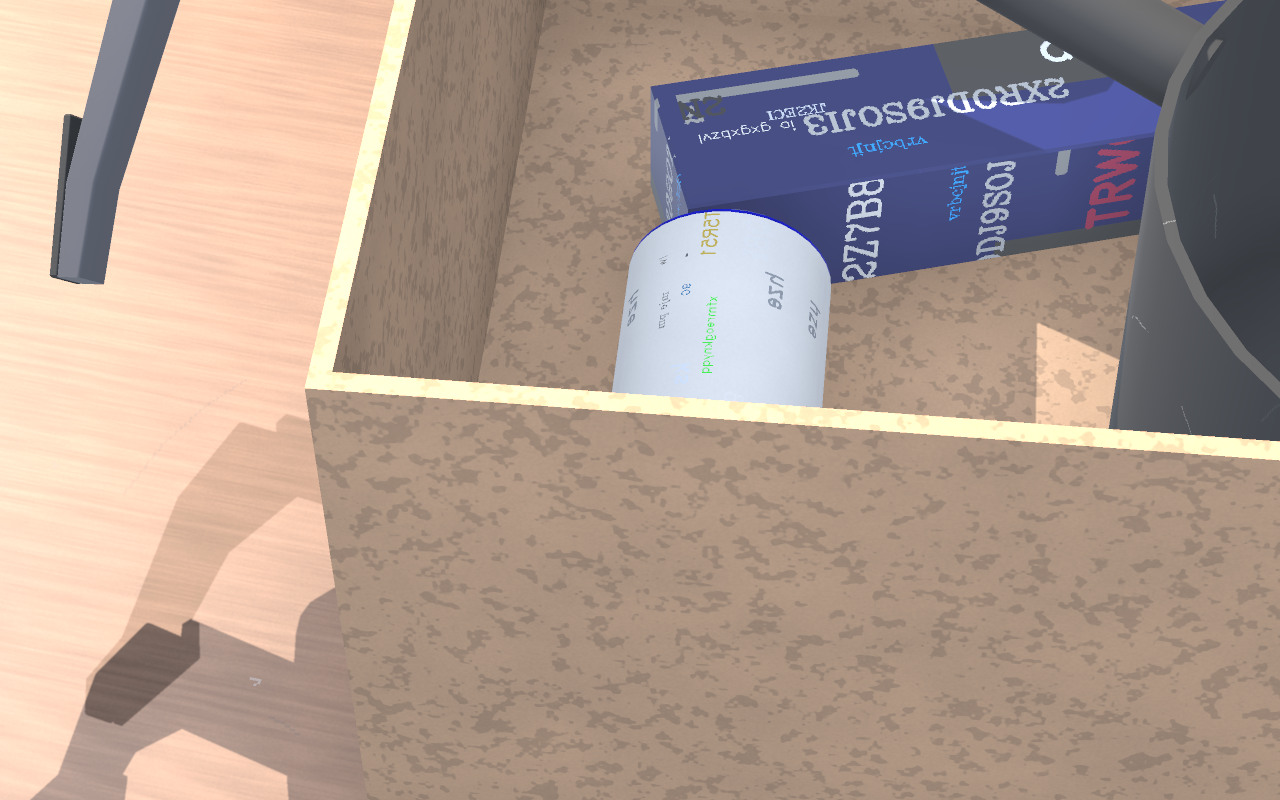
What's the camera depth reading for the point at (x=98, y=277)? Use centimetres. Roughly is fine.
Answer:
61
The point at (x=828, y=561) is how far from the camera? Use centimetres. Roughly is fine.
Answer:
54
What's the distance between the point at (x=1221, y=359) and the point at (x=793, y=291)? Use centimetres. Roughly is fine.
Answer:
13
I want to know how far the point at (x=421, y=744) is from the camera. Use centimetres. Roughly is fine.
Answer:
61
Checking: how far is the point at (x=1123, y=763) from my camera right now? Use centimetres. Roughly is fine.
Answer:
59
